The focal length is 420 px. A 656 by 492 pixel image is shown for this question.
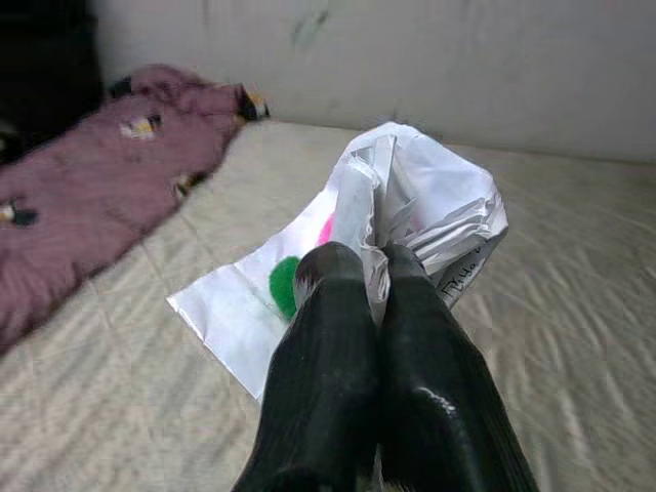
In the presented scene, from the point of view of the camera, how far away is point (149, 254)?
0.72m

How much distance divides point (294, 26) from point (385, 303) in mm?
1245

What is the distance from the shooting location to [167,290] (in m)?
0.65

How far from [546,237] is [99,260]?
82.4 centimetres

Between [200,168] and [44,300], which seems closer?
[44,300]

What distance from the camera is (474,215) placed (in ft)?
0.35

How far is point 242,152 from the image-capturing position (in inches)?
42.52

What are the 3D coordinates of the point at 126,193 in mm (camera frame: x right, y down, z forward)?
(-407, -95, 842)

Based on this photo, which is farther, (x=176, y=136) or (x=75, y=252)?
(x=176, y=136)

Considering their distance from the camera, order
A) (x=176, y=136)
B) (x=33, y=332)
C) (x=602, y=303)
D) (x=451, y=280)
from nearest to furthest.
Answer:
(x=451, y=280) → (x=33, y=332) → (x=602, y=303) → (x=176, y=136)

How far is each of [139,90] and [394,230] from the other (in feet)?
4.39

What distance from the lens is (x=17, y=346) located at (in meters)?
0.55

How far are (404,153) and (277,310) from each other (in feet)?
0.19

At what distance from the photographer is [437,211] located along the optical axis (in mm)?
112

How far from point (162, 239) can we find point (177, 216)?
77 millimetres

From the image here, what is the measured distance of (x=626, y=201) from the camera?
0.96 m

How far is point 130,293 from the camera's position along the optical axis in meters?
0.64

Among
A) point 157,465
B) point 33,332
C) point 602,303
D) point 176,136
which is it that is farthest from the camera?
point 176,136

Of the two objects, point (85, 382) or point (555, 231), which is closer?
point (85, 382)

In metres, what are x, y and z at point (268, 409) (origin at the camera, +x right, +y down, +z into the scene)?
(-0.009, 0.025, 0.061)

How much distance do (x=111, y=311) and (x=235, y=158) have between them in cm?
54.5

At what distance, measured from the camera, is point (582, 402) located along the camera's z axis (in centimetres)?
52.2

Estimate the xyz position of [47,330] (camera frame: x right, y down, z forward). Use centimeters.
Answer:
(-38.6, 12.5, 57.4)
